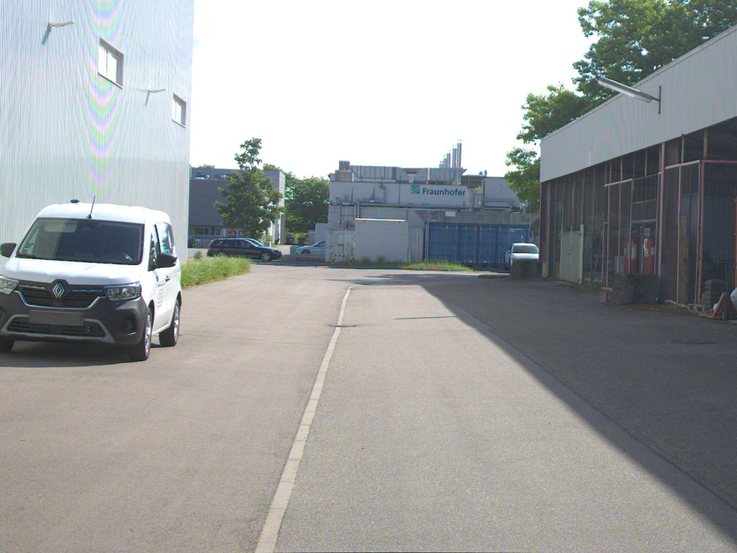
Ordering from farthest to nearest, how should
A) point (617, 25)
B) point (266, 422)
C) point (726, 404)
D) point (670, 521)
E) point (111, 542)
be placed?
point (617, 25)
point (726, 404)
point (266, 422)
point (670, 521)
point (111, 542)

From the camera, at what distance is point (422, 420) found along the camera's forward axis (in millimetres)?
13516

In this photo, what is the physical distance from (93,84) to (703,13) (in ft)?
120

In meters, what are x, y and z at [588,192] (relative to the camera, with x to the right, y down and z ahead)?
(7.86, -2.97, 56.21)

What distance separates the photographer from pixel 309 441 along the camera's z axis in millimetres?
12233

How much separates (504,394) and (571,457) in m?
4.53

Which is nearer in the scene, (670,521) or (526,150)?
(670,521)

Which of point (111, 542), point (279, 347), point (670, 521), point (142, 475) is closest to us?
point (111, 542)

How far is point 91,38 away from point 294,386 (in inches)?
959

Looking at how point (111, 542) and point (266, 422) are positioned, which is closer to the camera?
point (111, 542)

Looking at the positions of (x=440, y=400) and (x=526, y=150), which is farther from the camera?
(x=526, y=150)

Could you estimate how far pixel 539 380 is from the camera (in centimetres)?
1704

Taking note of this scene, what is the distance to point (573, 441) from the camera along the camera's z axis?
12.0 meters

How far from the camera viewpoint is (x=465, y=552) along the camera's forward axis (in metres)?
7.91

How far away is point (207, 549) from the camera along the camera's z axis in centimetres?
793

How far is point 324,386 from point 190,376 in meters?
1.43

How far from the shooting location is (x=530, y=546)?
793 centimetres

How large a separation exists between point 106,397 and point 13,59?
711 inches

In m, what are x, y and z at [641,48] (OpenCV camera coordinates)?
(11.67, -9.67, 67.33)

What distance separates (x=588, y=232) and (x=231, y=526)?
1880 inches

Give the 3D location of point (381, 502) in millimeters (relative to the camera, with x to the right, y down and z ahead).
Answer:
(77, 1343, 9426)

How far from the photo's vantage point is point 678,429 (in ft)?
42.0

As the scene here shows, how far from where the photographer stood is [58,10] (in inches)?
1379
